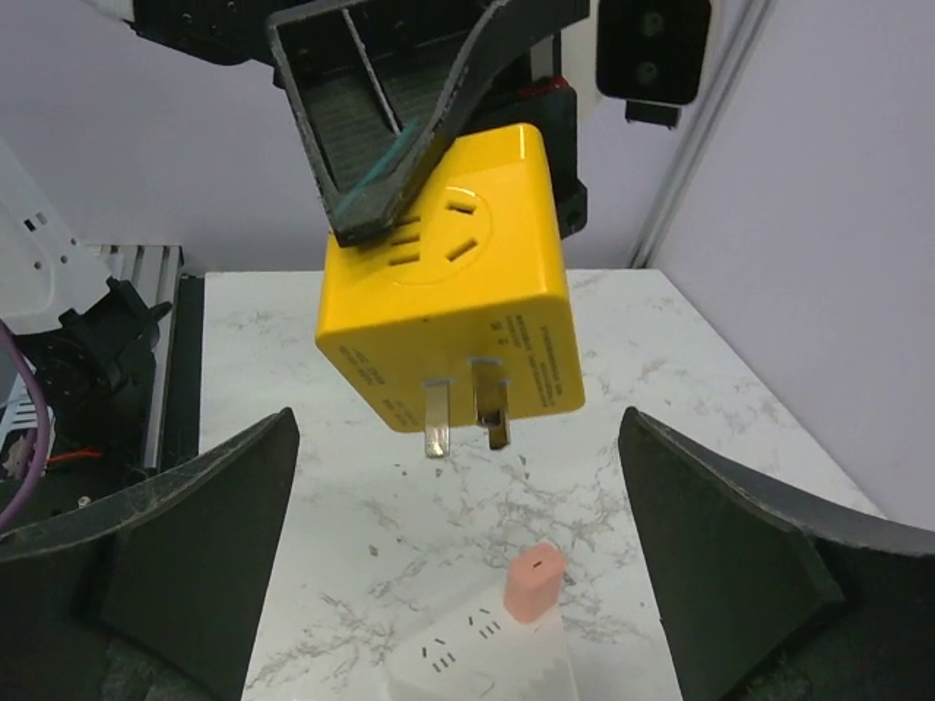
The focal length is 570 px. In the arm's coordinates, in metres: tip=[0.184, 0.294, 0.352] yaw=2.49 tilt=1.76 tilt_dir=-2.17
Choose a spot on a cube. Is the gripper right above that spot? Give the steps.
Cube: at (453, 278)
Going straight down, the gripper lands at: (457, 431)
Error right in the image: about -0.010 m
Error up in the image: about 0.008 m
Image right, in the arm's axes = (cos(yaw), sin(yaw)) = (cos(2.49), sin(2.49)) = (-0.795, 0.606)
Image up, in the arm's axes = (-sin(yaw), cos(yaw)) = (-0.606, -0.795)
Move = error right * image right + error up * image up = -0.010 * (-0.795, 0.606) + 0.008 * (-0.606, -0.795) = (0.003, -0.012) m
New position = tip + move = (0.184, 0.294) + (0.003, -0.012) = (0.187, 0.282) m
Length of the move = sqrt(0.003^2 + (-0.012)^2) = 0.012 m
Lined up (within 0.02 m)? 0.012 < 0.02, so yes
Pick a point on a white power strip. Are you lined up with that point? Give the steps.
White power strip: at (475, 663)
Going straight down, the gripper lands at: (457, 431)
Error right in the image: about 0.076 m
Error up in the image: about 0.070 m (measured in the arm's xy plane; from this camera angle, the point appears below the landing spot)
Image right, in the arm's axes = (cos(yaw), sin(yaw)) = (cos(2.49), sin(2.49)) = (-0.795, 0.606)
Image up, in the arm's axes = (-sin(yaw), cos(yaw)) = (-0.606, -0.795)
Move = error right * image right + error up * image up = 0.076 * (-0.795, 0.606) + 0.070 * (-0.606, -0.795) = (-0.103, -0.010) m
New position = tip + move = (0.184, 0.294) + (-0.103, -0.010) = (0.081, 0.284) m
Length of the move = sqrt((-0.103)^2 + (-0.010)^2) = 0.103 m
Lined up (within 0.02 m)? 0.103 >= 0.02, so no
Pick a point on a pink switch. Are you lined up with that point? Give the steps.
Pink switch: at (533, 581)
Going straight down, the gripper lands at: (457, 431)
Error right in the image: about 0.110 m
Error up in the image: about 0.111 m (measured in the arm's xy plane; from this camera angle, the point appears below the landing spot)
Image right, in the arm's axes = (cos(yaw), sin(yaw)) = (cos(2.49), sin(2.49)) = (-0.795, 0.606)
Image up, in the arm's axes = (-sin(yaw), cos(yaw)) = (-0.606, -0.795)
Move = error right * image right + error up * image up = 0.110 * (-0.795, 0.606) + 0.111 * (-0.606, -0.795) = (-0.155, -0.022) m
New position = tip + move = (0.184, 0.294) + (-0.155, -0.022) = (0.029, 0.272) m
Length of the move = sqrt((-0.155)^2 + (-0.022)^2) = 0.157 m
Lined up (within 0.02 m)? 0.157 >= 0.02, so no
